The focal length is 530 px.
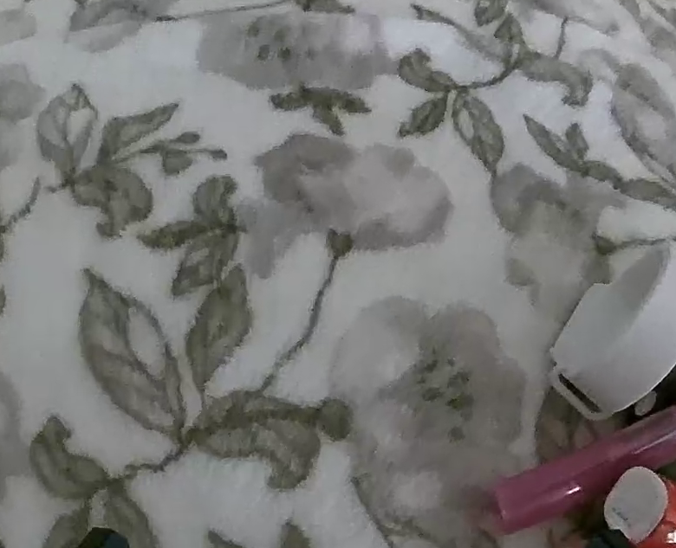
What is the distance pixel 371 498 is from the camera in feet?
0.448

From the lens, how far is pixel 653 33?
0.251m

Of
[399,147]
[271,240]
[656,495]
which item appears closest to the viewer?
[656,495]

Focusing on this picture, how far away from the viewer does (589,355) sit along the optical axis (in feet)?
0.440

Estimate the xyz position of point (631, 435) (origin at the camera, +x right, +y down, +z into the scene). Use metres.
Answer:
(0.084, 0.043, 0.130)

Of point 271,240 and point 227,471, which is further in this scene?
point 271,240

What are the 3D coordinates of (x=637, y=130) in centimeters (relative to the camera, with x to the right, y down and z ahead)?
(13.1, -7.1, 20.7)

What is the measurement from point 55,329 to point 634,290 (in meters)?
0.172

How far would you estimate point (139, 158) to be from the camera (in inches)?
6.80

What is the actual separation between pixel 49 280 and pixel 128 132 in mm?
60

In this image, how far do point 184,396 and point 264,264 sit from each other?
4.6cm

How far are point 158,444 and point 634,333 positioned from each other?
13.3 cm

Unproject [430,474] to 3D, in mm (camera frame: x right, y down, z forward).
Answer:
(26, 56, 141)

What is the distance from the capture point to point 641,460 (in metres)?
0.129

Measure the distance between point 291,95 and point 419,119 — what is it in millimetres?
48

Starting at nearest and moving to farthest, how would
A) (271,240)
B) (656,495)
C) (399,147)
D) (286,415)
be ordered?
(656,495)
(286,415)
(271,240)
(399,147)

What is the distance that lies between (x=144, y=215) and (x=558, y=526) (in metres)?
0.163

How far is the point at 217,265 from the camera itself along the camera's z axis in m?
0.160

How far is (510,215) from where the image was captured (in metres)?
0.180

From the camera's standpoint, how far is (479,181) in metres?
0.184

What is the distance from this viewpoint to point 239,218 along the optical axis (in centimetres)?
16.7

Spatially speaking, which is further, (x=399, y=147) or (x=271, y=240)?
(x=399, y=147)
